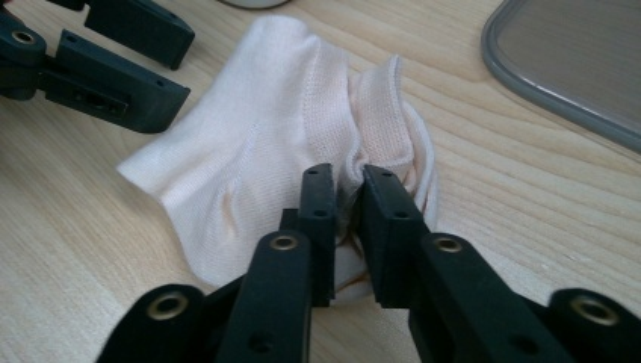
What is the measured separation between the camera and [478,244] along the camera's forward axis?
0.377ft

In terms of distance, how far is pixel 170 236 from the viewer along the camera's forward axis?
4.68 inches

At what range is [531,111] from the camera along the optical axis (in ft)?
0.474

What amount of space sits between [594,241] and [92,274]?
17.6 cm

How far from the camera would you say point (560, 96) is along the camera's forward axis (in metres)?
0.145

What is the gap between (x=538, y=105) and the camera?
14.6cm

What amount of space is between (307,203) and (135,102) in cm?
7.9

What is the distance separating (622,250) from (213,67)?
183 millimetres

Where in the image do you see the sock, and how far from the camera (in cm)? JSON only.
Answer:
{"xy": [289, 144], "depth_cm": 10.3}

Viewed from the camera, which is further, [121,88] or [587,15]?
[587,15]

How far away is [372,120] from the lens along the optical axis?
10.5 centimetres

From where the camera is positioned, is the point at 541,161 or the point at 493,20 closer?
the point at 541,161

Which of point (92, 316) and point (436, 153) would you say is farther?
point (436, 153)

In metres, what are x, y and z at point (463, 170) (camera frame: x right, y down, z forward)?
(0.057, -0.004, 0.130)

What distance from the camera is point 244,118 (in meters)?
0.106

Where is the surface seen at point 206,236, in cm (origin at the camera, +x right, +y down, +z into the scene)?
(-3.2, 1.6, 9.3)

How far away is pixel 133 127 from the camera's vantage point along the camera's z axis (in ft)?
0.395

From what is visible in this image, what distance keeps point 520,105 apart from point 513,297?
0.124 metres
